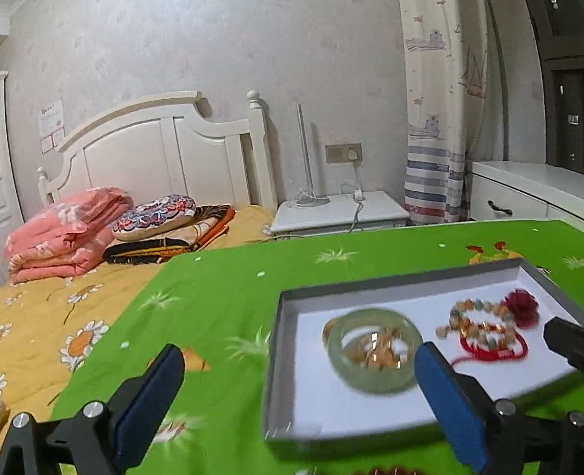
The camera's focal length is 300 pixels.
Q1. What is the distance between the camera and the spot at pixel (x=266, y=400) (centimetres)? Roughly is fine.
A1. 17 cm

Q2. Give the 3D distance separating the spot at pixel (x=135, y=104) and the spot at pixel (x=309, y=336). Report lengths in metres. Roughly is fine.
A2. 1.53 m

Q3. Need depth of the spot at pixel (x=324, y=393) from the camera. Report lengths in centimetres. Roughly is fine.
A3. 20 cm

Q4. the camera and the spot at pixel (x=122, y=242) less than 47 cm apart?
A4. no

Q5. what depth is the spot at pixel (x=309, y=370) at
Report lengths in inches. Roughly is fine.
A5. 9 in

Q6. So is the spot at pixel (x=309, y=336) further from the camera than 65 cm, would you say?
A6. no

